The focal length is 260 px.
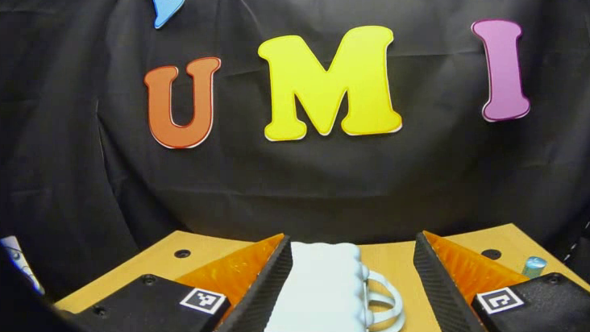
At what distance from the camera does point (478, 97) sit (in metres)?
0.460

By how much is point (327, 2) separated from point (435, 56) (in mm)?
314

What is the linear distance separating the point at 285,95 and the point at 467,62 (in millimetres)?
454

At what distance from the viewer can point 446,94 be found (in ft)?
1.593

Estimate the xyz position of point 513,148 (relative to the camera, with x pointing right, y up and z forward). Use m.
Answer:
(0.550, 0.028, 0.479)

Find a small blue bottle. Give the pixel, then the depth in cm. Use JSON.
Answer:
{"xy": [533, 267], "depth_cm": 21.0}

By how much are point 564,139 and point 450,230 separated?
45.9 cm

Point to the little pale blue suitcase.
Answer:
(322, 314)

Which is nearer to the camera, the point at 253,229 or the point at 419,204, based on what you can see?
the point at 419,204

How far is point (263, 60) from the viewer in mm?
600

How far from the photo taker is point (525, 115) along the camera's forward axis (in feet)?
1.437

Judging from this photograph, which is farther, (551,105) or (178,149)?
(178,149)

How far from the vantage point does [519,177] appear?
49.9 cm

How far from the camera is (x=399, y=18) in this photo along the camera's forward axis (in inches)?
18.59

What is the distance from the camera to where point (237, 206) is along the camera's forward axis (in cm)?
72.7

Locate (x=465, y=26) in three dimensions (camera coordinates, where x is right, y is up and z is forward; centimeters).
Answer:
(39.7, 38.1, 42.4)

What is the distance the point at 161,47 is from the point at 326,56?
1.883 ft

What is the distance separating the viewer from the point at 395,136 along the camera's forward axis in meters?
0.551
